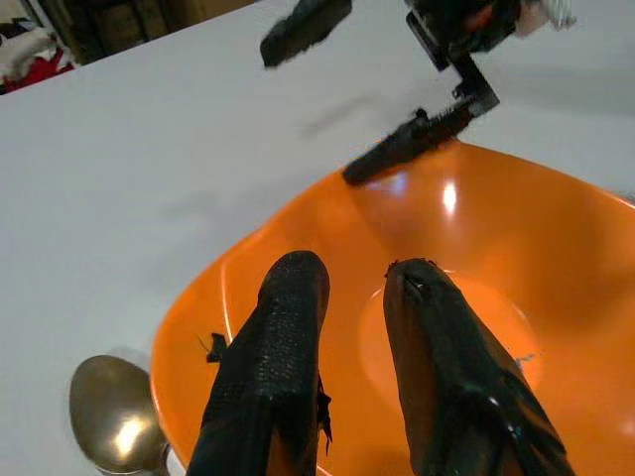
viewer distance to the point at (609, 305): 20 cm
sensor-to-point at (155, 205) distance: 31 cm
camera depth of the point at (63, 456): 18 cm
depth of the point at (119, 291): 25 cm
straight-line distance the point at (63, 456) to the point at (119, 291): 10 cm
